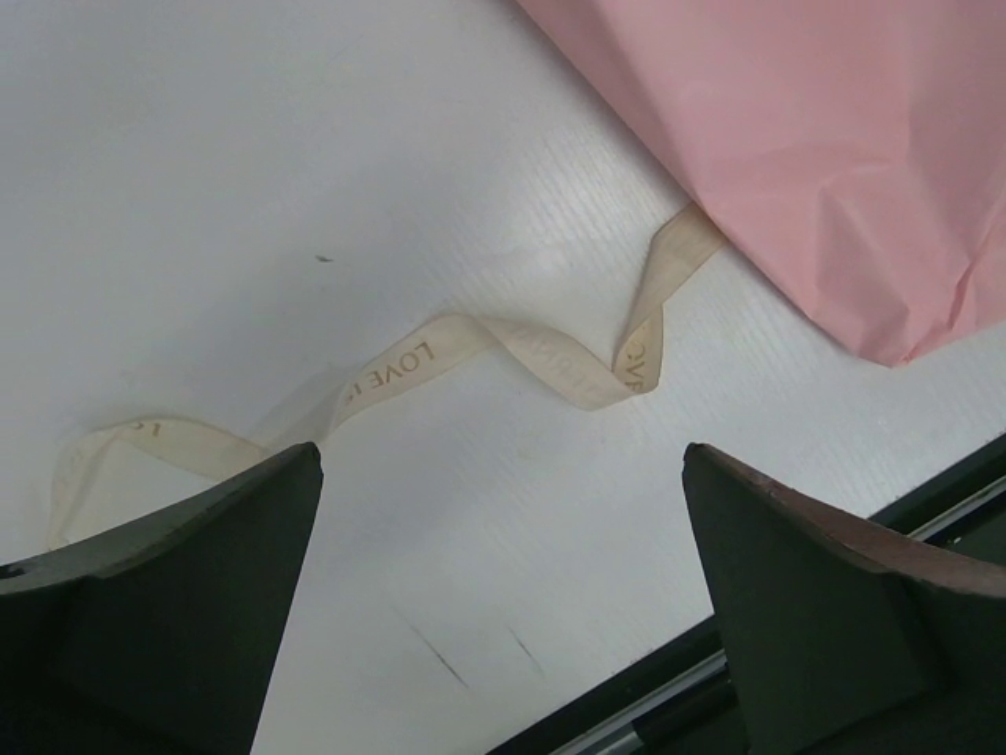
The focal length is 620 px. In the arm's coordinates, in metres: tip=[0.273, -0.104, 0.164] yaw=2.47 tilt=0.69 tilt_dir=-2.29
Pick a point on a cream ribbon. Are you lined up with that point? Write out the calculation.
Cream ribbon: pixel (194, 447)
Going straight down, the gripper lands at: (493, 361)
Gap right in the picture ≈ -0.147 m
Gap up in the picture ≈ -0.042 m
Picture right, in the arm's axes = (cos(yaw), sin(yaw)) = (cos(2.47), sin(2.47)) = (-0.783, 0.622)
Picture up, in the arm's axes = (-sin(yaw), cos(yaw)) = (-0.622, -0.783)
Move = gap right × picture right + gap up × picture up = -0.147 × (-0.783, 0.622) + (-0.042) × (-0.622, -0.783) = (0.141, -0.059) m
Goal = tip + move = (0.273, -0.104) + (0.141, -0.059) = (0.414, -0.163) m
Length of the move = √(0.141² + (-0.059)²) = 0.153 m
Lined up (within 0.02 m)? 0.153 ≥ 0.02, so no
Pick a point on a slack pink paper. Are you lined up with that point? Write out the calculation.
Slack pink paper: pixel (833, 129)
Going straight down, the gripper lands at: (493, 361)
Gap right in the picture ≈ 0.153 m
Gap up in the picture ≈ 0.105 m
Picture right, in the arm's axes = (cos(yaw), sin(yaw)) = (cos(2.47), sin(2.47)) = (-0.783, 0.622)
Picture up, in the arm's axes = (-sin(yaw), cos(yaw)) = (-0.622, -0.783)
Move = gap right × picture right + gap up × picture up = 0.153 × (-0.783, 0.622) + 0.105 × (-0.622, -0.783) = (-0.185, 0.013) m
Goal = tip + move = (0.273, -0.104) + (-0.185, 0.013) = (0.088, -0.091) m
Length of the move = √((-0.185)² + 0.013²) = 0.185 m
Lined up (within 0.02 m)? 0.185 ≥ 0.02, so no
